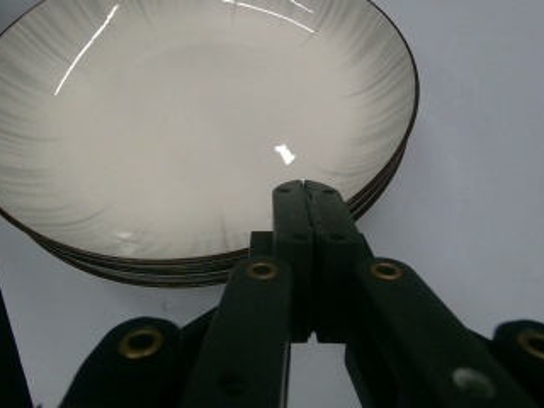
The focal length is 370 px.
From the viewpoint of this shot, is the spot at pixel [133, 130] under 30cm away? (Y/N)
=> Y
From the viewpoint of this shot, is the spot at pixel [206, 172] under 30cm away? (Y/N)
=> Y
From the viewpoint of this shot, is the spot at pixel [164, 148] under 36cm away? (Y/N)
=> Y
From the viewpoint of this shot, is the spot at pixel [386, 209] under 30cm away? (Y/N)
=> Y
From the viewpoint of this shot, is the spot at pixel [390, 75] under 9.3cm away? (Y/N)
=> N
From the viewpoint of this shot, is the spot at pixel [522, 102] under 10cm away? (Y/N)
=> N
